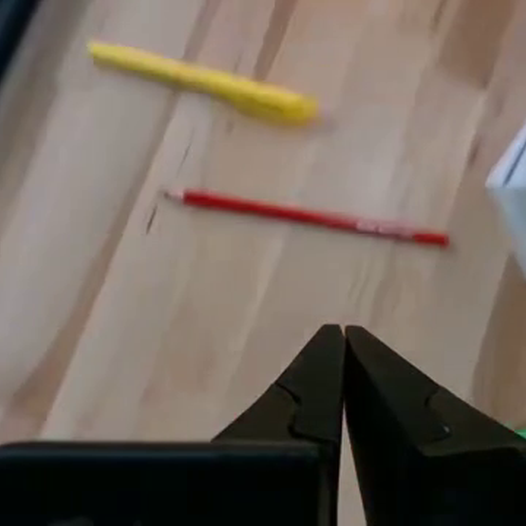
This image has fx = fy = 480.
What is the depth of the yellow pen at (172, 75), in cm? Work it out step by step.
Real span ~ 13.6 cm
Edge pixels: (91, 54), (316, 114)
Apparent span = sqrt((316 - 91)**2 + (114 - 54)**2) = 233 px
Distance = focal length * real span / apparent span = 480 * 13.6 / 233 = 28.0 cm
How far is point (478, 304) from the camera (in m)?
0.288
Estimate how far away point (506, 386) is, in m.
0.285
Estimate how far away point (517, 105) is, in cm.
30.6
